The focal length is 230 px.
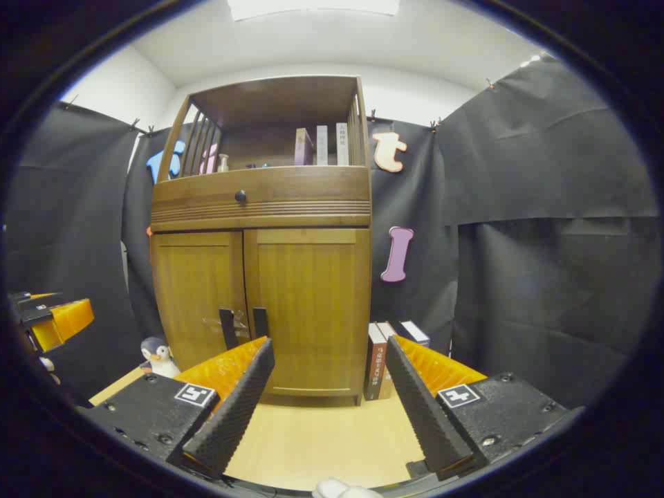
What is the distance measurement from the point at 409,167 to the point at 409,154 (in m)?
0.092

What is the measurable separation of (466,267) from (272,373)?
38.87 inches

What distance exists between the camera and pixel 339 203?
46.8 centimetres

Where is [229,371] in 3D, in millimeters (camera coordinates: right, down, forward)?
(-58, 77, 96)

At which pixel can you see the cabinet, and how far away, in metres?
(263, 235), 0.463 metres

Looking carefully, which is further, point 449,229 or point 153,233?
point 449,229

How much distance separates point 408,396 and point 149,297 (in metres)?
1.298

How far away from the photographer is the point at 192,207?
44.4cm

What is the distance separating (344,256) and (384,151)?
870 millimetres

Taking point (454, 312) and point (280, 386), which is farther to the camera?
point (454, 312)

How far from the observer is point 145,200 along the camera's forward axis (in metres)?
0.809

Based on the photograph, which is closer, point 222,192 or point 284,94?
point 222,192

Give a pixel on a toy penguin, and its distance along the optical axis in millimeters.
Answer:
(159, 356), 466 millimeters

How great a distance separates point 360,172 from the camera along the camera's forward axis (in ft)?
1.548

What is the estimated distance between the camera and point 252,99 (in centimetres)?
60.1

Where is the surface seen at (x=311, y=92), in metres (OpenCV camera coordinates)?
(-0.070, -0.630, 0.589)

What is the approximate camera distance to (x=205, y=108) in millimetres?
584

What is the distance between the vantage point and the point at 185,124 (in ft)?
2.756

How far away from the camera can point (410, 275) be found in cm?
108.0
